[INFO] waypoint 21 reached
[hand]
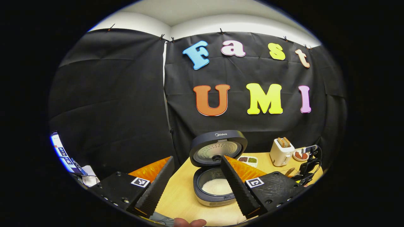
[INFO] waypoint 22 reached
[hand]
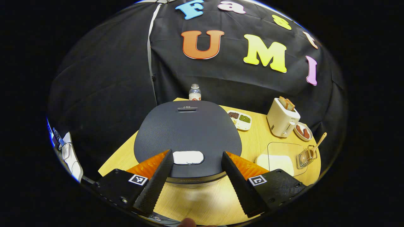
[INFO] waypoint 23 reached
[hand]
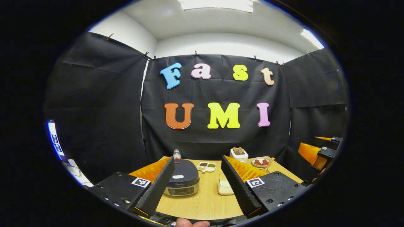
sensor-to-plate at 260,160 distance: 712 mm
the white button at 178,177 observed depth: 348 mm
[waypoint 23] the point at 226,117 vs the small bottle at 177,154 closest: the small bottle at 177,154
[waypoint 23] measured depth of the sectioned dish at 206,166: 728 mm
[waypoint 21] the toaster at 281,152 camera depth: 417 mm
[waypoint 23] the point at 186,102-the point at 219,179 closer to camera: the point at 219,179
